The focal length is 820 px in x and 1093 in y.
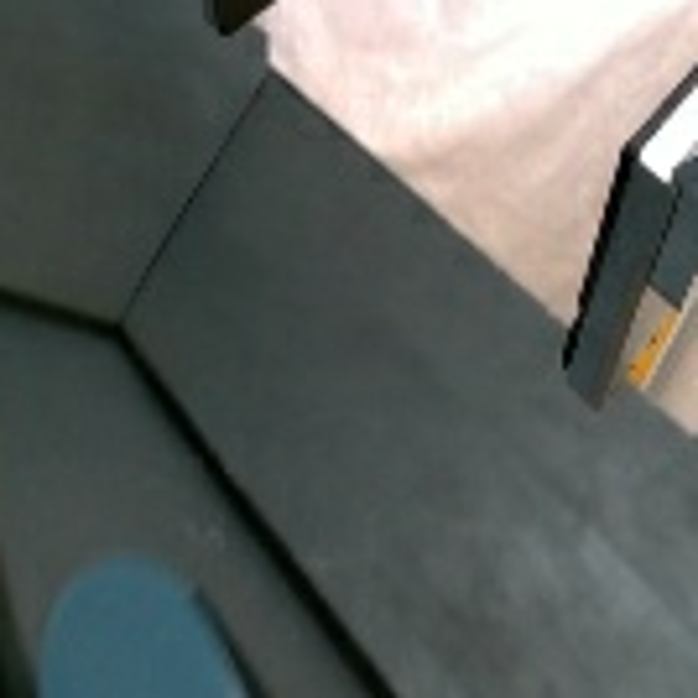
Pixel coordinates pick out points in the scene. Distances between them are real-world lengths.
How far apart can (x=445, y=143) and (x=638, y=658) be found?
1.160 ft

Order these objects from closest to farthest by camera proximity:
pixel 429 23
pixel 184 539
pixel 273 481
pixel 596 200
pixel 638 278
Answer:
pixel 638 278
pixel 184 539
pixel 273 481
pixel 596 200
pixel 429 23

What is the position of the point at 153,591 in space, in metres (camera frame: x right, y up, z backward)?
(-0.035, -0.033, -0.148)

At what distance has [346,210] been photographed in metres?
0.530

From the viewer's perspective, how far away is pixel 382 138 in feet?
2.171

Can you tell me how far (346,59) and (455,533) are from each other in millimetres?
393

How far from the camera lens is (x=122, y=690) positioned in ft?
0.460

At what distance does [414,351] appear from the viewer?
1.527ft

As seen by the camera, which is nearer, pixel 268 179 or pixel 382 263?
pixel 382 263

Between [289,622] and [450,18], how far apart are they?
1.379 feet

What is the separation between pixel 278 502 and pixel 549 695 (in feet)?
0.472

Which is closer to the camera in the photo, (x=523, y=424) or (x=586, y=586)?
(x=586, y=586)

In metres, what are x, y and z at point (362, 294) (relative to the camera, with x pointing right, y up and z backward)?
(0.008, 0.025, -0.489)

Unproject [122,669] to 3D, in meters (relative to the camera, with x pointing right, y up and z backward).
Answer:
(-0.039, -0.041, -0.142)

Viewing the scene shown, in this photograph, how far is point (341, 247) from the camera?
512 mm

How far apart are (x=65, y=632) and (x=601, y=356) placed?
99mm

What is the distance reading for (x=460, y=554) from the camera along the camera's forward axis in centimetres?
39.4

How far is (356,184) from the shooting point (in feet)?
1.786

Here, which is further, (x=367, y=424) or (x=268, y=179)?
(x=268, y=179)

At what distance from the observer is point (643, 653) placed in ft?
1.209

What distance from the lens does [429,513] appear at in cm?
40.6

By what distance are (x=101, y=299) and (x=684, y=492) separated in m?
0.325

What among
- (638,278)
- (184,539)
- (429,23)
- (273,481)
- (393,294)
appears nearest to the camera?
(638,278)
